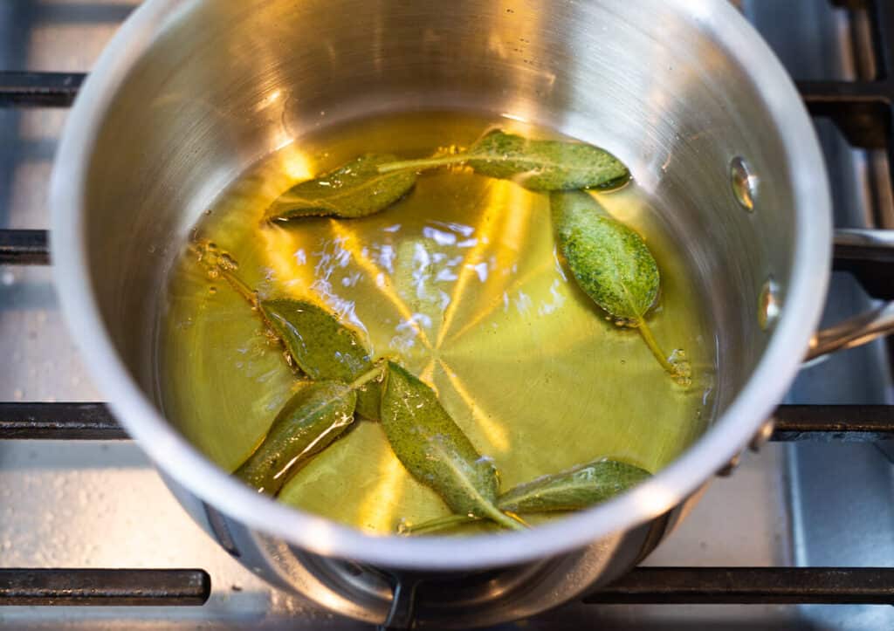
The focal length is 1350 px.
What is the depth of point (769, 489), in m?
0.327
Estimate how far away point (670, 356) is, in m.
0.337
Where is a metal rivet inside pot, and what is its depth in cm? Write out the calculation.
Location: (743, 183)
Opposite edges: (737, 155), (751, 212)
Apparent span = sqrt((751 - 737)**2 + (212 - 155)**2) = 59 px
Real span ~ 1.3 cm
Distance = focal length * real span / apparent span = 1350 * 1.3 / 59 = 29.7 cm
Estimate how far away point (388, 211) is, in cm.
35.5
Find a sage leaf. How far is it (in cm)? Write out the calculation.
Location: (530, 161)
Opposite edges: (380, 165), (629, 171)
Apparent span = sqrt((629 - 380)**2 + (171 - 165)**2) = 249 px
Real span ~ 6.6 cm
Distance = focal length * real span / apparent span = 1350 * 6.6 / 249 = 35.8 cm
